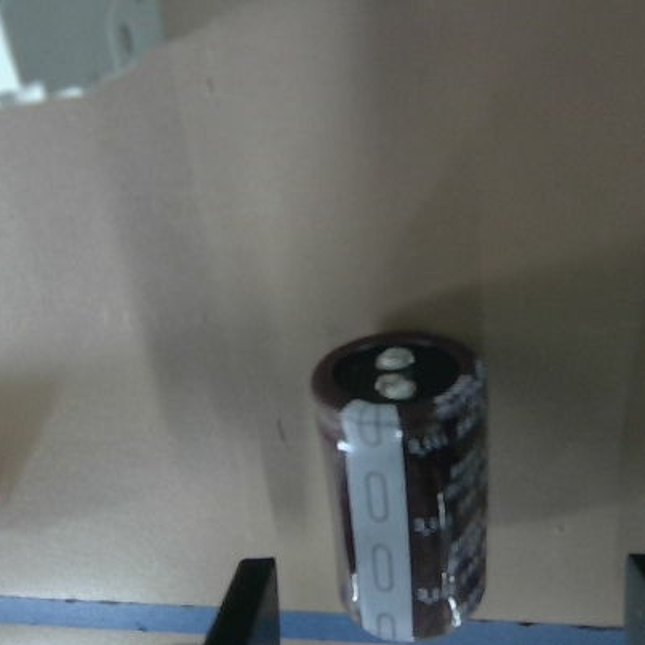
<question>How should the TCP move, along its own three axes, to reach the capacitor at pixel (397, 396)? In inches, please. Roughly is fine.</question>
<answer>Left by 0 in / up by 2 in / back by 1 in</answer>
